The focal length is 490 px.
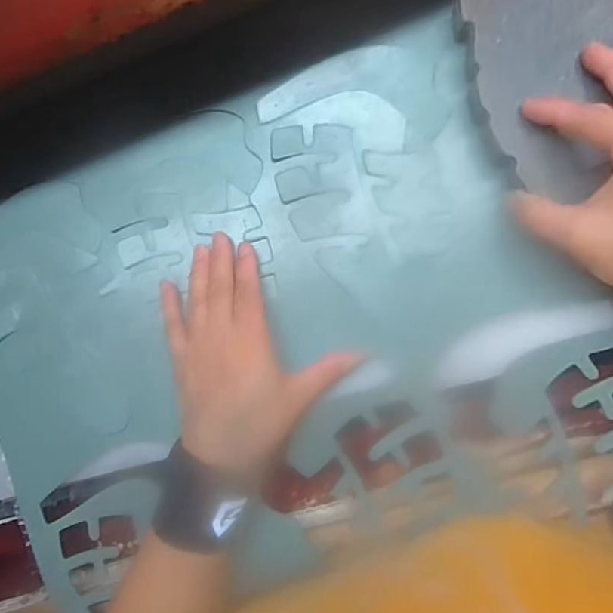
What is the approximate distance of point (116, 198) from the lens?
35.0 cm

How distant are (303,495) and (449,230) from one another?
0.218 meters

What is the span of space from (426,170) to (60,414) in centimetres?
30.9

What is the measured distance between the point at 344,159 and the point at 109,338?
0.209 meters

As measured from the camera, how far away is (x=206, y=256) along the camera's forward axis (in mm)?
334

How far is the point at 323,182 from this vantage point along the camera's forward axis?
341 mm

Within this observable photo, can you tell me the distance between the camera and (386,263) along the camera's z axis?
336 mm

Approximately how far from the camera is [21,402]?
13.33 inches

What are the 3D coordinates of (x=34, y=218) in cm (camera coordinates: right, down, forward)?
(-20.7, -6.7, 34.7)

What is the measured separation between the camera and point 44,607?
1.167 feet

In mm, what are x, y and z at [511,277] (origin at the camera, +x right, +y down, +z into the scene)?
(125, -18, 334)

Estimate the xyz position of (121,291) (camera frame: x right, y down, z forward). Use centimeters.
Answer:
(-13.7, -1.0, 34.5)

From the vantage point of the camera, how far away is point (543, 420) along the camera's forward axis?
1.108 feet

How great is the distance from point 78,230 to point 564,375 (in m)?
0.342

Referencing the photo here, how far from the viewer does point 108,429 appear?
0.338 metres

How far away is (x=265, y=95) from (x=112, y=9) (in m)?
0.112

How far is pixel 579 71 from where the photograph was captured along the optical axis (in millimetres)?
318

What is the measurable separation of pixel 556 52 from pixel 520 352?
18.0 cm
